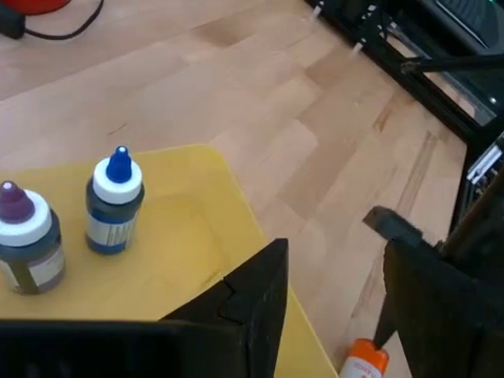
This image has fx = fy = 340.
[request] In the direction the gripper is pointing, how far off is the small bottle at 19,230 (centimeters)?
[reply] 5.6
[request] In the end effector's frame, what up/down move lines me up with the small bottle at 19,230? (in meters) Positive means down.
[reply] 0.020
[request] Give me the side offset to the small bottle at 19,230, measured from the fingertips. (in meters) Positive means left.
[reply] 0.149
